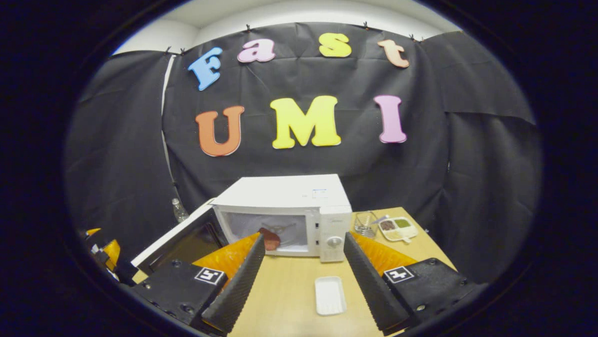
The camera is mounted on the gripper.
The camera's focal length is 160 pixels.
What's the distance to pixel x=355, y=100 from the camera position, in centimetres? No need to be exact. 76 centimetres
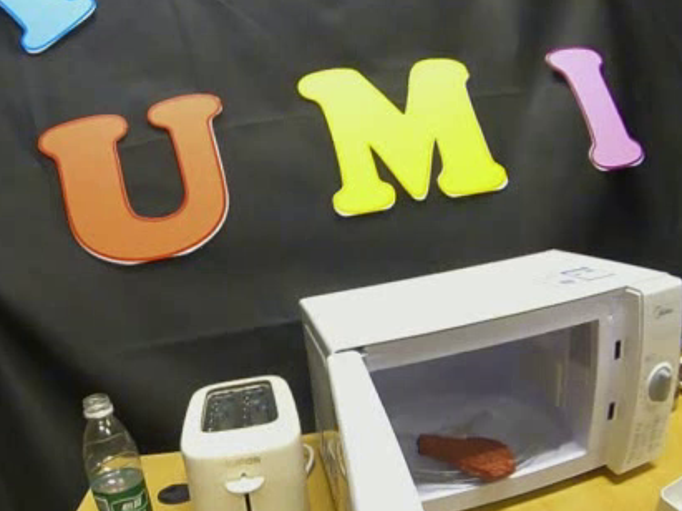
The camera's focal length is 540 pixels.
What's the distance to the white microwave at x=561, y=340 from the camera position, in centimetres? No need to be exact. 58 centimetres
